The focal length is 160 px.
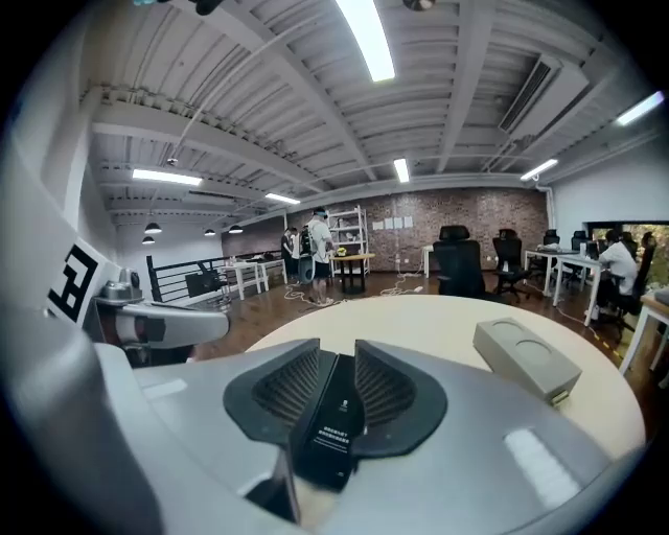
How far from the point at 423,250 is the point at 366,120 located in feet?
10.720

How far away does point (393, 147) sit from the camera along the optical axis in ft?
8.775

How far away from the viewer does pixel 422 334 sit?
17.04 inches

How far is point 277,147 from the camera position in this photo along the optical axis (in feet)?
7.933

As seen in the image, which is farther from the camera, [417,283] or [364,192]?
[364,192]

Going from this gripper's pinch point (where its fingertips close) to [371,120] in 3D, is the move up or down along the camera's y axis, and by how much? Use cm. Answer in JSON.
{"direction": "up", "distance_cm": 222.8}

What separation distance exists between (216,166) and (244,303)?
2.918m

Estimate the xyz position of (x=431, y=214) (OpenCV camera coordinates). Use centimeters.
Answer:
(241.6, -123.9, 371.1)

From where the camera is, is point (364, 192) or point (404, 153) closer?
point (404, 153)

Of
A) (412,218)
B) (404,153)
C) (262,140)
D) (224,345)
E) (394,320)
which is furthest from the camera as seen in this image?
(412,218)

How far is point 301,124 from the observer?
75.43 inches

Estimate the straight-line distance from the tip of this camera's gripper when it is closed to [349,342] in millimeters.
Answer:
395

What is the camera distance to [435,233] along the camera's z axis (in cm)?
371.7

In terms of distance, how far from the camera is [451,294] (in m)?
1.245

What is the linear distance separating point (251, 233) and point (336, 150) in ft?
13.686

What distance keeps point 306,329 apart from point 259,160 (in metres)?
2.971

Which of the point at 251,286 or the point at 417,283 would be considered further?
the point at 251,286

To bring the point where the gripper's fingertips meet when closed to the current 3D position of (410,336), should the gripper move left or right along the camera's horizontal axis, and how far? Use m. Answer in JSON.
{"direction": "right", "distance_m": 0.226}

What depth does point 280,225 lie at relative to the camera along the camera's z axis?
208.90 inches

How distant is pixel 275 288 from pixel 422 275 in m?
3.733

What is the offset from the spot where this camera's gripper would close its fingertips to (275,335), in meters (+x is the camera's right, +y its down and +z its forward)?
(-0.206, 0.195, 0.369)

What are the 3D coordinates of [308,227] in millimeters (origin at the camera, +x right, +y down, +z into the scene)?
(-472, -535, 2377)

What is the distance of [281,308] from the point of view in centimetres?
248.7

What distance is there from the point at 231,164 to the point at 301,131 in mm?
1739

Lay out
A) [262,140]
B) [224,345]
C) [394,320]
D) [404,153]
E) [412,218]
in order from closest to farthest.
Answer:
[394,320], [224,345], [262,140], [404,153], [412,218]

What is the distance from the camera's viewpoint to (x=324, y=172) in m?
3.755

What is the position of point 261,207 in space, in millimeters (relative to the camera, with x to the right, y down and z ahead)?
(-2701, -1897, 5000)
